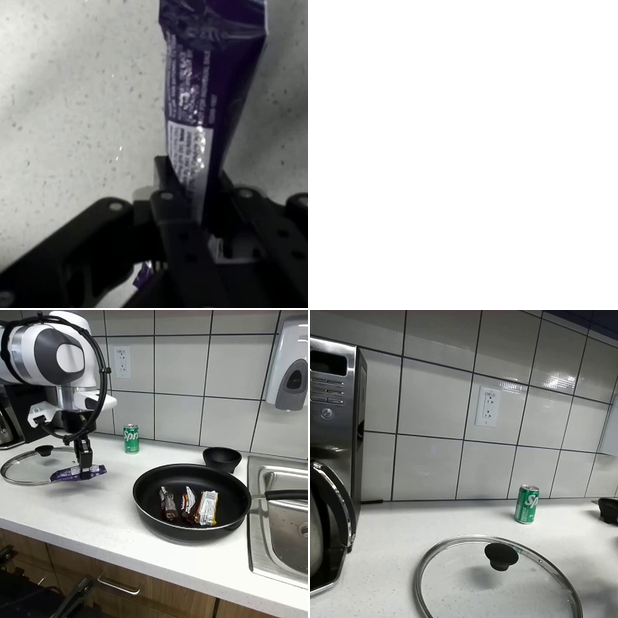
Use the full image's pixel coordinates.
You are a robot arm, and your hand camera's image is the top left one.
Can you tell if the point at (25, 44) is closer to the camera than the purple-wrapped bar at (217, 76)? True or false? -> false
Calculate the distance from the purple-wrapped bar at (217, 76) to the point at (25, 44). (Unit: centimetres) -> 13.3 centimetres
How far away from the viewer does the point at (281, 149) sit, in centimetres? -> 23.6 centimetres
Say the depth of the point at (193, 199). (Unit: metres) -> 0.145 metres
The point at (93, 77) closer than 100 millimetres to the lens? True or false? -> false
